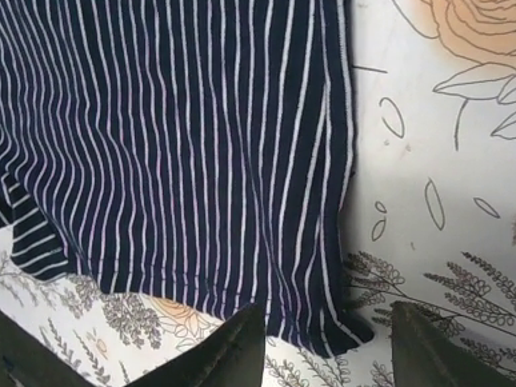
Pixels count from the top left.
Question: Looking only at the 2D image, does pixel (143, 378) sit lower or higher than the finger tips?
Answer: lower

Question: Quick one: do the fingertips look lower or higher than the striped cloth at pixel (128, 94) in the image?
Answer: lower

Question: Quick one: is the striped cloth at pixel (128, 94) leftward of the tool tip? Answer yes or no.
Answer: yes

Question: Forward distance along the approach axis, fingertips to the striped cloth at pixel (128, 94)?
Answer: 0.08 m

